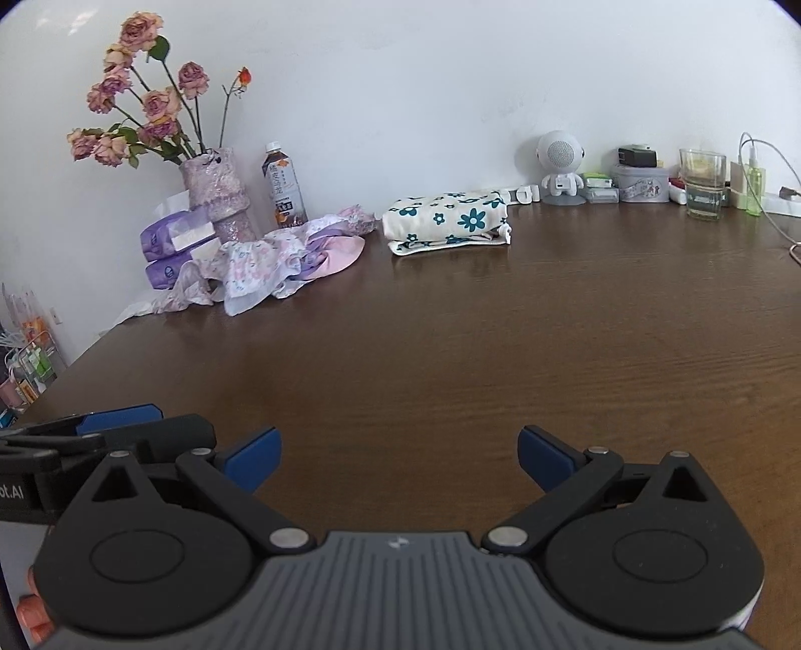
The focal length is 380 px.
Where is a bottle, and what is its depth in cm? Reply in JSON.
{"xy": [290, 213], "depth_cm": 69.7}
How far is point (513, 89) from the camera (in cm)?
55.4
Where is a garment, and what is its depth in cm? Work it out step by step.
Location: (418, 224)
Endpoints: (383, 228), (507, 215)
Size in pixels = √((507 − 383)² + (228 − 215)²) = 125 px
Actual size ≈ 15.9 cm
Distance from the camera = focal length × actual size / size in pixels = 380 × 15.9 / 125 = 48.3 cm
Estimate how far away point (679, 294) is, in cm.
26.9
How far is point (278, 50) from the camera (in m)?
0.57
